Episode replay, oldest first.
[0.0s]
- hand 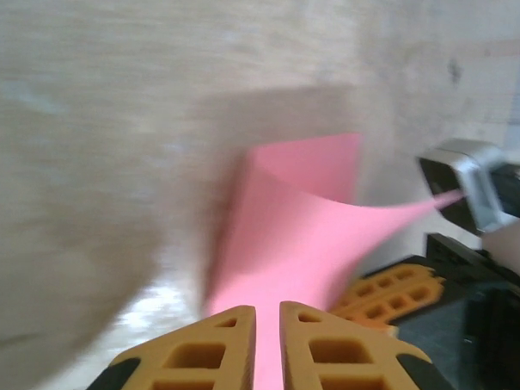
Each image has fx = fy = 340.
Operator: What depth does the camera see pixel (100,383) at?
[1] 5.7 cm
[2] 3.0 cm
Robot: 1
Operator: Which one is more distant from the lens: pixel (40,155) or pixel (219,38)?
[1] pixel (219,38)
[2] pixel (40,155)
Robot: 1
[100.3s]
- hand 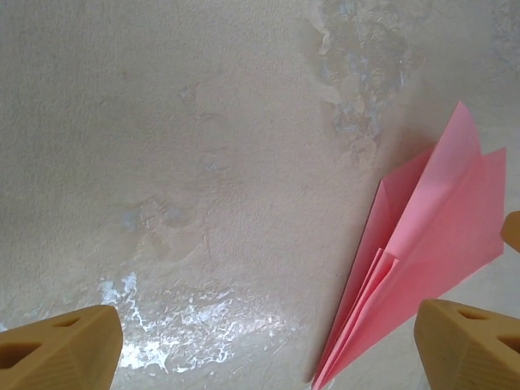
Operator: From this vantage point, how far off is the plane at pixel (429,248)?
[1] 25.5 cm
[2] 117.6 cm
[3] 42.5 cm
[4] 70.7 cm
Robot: 1
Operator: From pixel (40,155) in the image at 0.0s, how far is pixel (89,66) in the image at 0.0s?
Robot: 2.2 cm
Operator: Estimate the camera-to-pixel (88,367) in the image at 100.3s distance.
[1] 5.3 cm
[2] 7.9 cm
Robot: 2
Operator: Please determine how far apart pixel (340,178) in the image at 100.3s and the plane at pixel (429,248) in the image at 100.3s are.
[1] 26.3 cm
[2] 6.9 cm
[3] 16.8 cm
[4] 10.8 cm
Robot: 4
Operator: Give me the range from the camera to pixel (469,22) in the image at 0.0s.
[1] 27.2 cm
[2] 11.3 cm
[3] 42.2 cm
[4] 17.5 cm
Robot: 1
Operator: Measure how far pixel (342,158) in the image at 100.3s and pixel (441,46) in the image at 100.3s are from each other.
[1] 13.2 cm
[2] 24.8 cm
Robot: 1
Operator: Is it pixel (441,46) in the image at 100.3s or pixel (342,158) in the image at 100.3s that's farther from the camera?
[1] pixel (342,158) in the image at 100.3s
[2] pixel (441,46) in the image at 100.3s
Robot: 2
